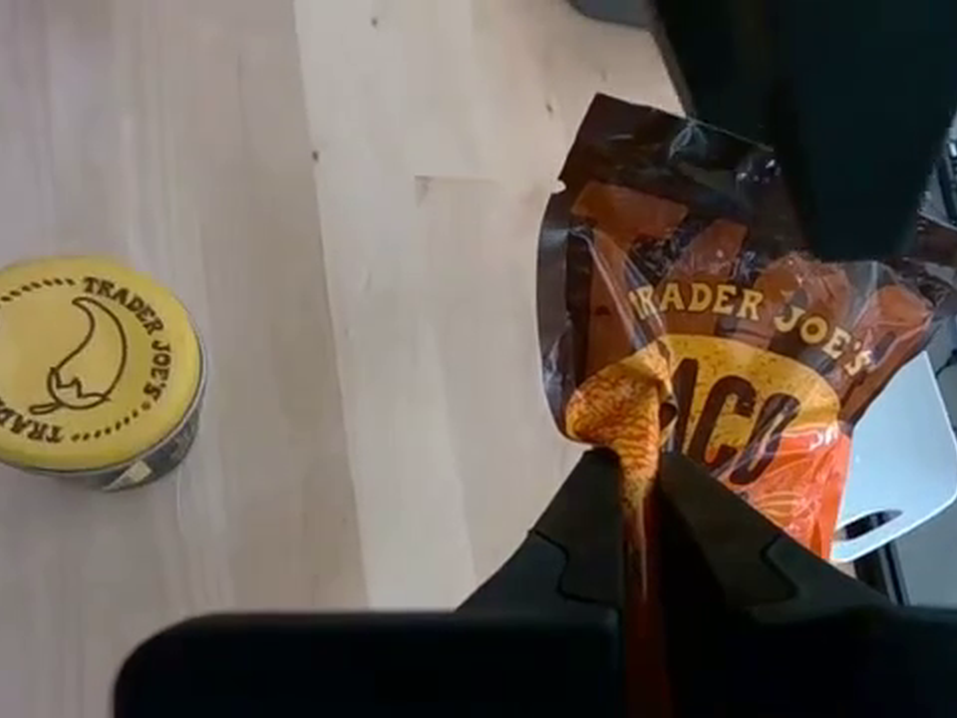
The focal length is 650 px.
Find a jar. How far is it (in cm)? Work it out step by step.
Position in the image: (64, 371)
Edges: (43, 471), (96, 258)
Apparent size = sqrt((96 - 43)^2 + (471 - 258)^2) = 219 px
Real size: about 4.8 cm
Distance = focal length * real size / apparent size = 650 * 4.8 / 219 = 14.2 cm
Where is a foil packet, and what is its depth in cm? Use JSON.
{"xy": [726, 409], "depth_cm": 10.5}
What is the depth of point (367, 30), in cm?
31.7
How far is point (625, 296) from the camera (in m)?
0.099
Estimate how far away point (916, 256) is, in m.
0.103
